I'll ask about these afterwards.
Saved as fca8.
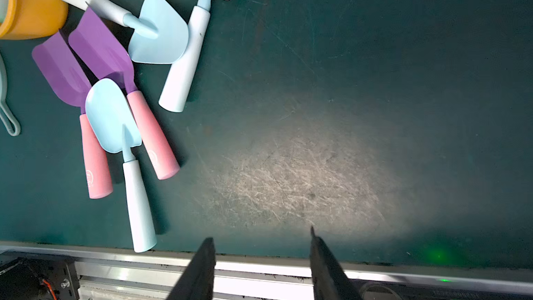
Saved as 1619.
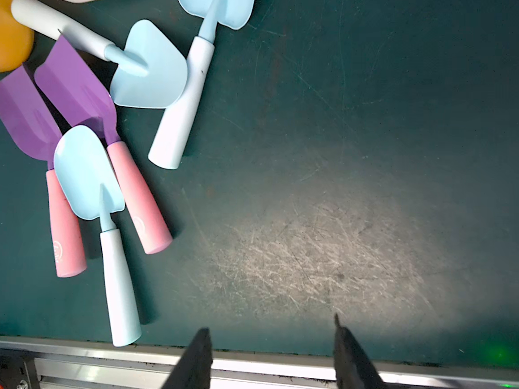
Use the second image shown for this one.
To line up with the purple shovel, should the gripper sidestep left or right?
left
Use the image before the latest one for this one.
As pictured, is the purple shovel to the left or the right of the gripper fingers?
left
